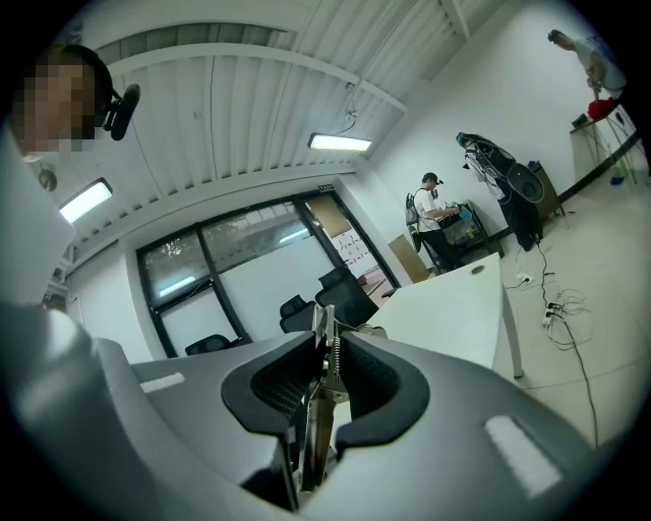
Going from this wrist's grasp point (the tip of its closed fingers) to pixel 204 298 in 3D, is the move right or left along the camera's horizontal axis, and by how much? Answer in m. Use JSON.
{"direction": "left", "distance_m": 1.400}

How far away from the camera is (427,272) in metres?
2.68

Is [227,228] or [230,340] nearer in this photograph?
[230,340]

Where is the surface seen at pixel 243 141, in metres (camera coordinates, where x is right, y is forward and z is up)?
(-0.974, 1.408, 1.343)

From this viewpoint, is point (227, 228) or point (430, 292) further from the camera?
point (227, 228)

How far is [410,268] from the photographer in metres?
2.53

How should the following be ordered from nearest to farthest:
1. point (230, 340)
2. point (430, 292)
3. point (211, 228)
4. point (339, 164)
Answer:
point (430, 292), point (230, 340), point (211, 228), point (339, 164)

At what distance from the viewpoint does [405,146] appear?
7.192ft

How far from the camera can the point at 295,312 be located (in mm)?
1597

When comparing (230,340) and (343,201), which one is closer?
(230,340)

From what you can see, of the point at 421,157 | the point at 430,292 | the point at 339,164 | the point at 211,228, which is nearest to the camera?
the point at 430,292

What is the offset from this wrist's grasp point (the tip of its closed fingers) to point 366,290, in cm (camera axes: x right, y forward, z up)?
(65.4, 231.6, -49.6)

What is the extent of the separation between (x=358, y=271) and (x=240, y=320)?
185.1 cm

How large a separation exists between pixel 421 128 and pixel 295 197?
247.4 centimetres

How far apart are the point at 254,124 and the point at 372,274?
2.71 metres

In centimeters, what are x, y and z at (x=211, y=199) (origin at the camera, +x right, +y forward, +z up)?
(-146.0, 159.4, 71.8)

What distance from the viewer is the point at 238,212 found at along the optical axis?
2.04 m

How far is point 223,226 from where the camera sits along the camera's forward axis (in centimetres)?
190.9

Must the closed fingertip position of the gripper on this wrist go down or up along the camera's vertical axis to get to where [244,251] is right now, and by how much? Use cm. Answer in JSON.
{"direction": "up", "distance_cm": 12.1}

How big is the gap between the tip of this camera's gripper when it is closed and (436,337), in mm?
436

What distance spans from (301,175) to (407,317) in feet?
8.11

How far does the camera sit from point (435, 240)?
182.2 cm

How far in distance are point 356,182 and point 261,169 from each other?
6.067ft

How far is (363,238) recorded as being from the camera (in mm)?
2775

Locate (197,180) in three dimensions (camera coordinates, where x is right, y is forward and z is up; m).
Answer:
(-1.600, 1.445, 0.946)

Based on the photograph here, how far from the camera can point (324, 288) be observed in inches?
53.18

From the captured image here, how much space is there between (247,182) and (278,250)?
104.5 centimetres
